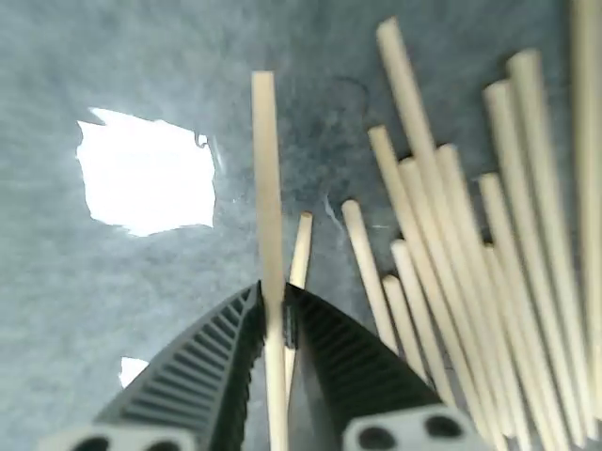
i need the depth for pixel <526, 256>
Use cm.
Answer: 14.7 centimetres
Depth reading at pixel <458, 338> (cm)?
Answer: 16.7 centimetres
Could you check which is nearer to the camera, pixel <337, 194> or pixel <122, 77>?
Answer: pixel <122, 77>
